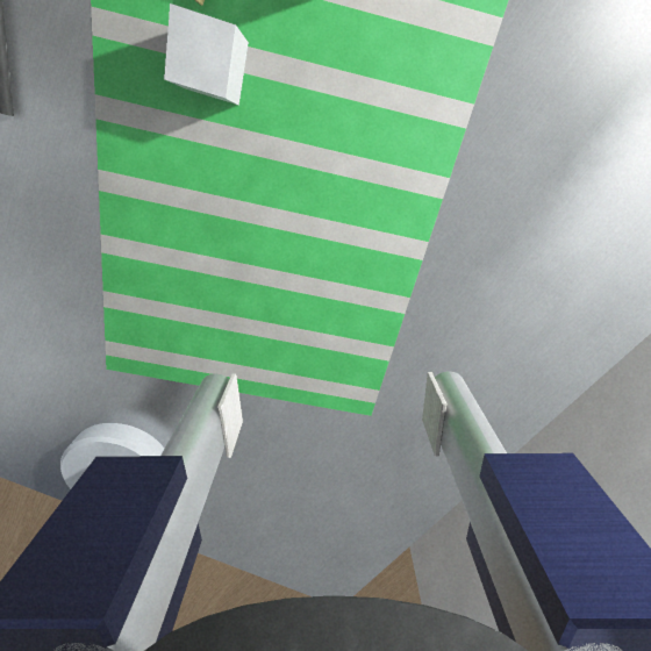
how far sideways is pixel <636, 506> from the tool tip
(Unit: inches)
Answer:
12.0 inches right.
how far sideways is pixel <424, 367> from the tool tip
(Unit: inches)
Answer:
3.1 inches right.
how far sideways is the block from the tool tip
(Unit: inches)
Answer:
2.5 inches left.
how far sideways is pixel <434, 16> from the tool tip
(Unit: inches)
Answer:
2.2 inches right.
